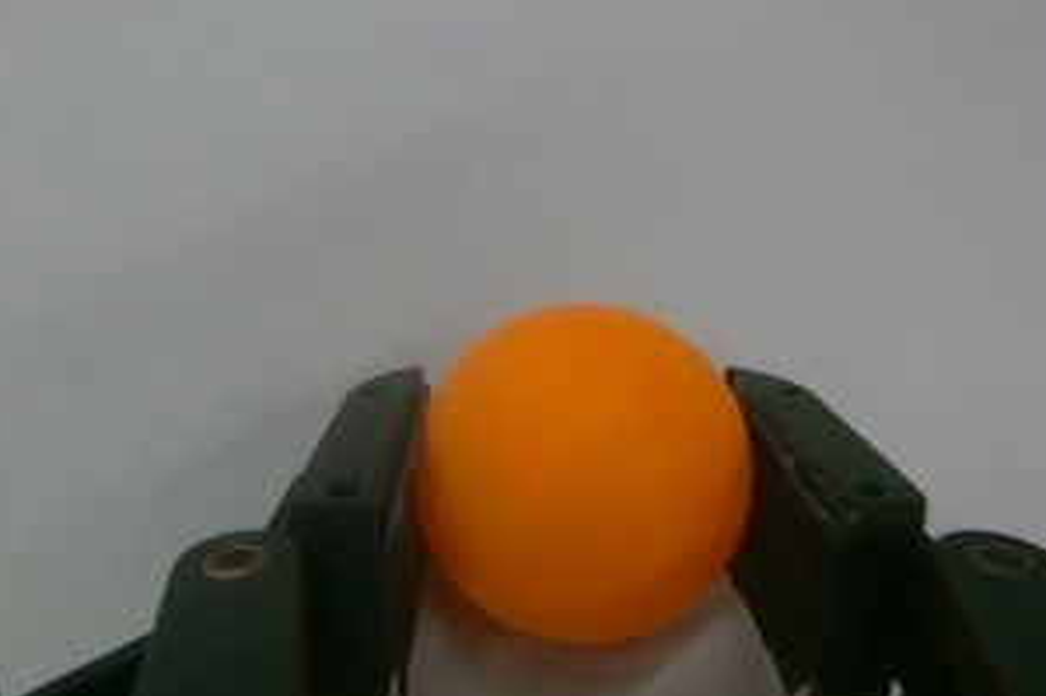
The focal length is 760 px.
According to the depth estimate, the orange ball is 6.7 cm from the camera.
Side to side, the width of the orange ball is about 3.3 cm.
